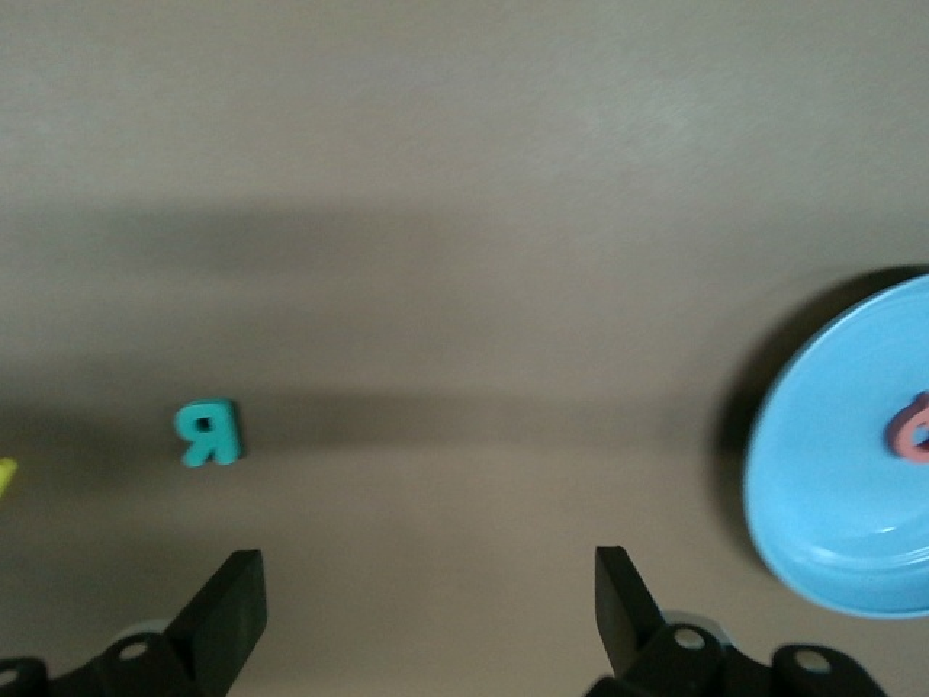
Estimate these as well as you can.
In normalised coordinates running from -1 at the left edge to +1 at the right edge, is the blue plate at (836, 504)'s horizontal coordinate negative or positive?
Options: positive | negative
positive
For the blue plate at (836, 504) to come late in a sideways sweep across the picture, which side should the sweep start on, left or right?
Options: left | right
left
